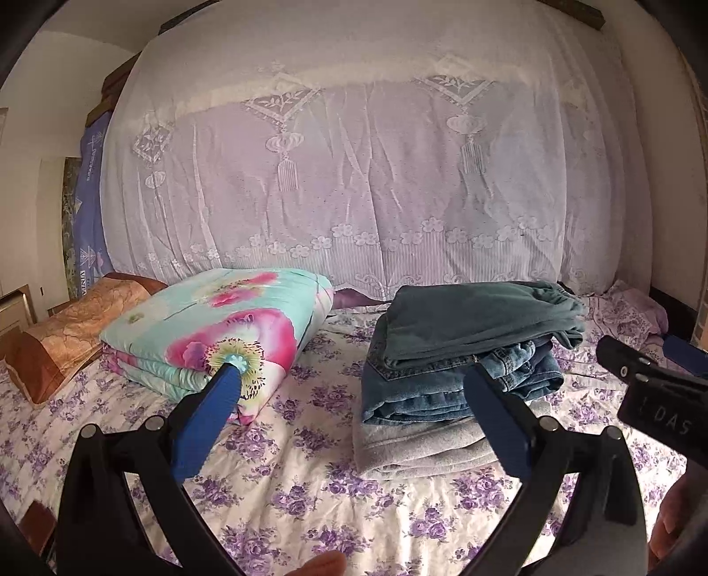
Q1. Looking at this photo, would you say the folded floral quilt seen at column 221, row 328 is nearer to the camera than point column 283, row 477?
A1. No.

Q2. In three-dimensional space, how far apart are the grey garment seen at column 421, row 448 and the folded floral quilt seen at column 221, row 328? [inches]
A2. Looks like 13.7 in.

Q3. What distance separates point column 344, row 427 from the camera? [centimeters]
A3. It's roughly 36.5 cm from the lens.

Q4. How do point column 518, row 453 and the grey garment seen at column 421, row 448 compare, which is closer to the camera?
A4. Point column 518, row 453 is in front.

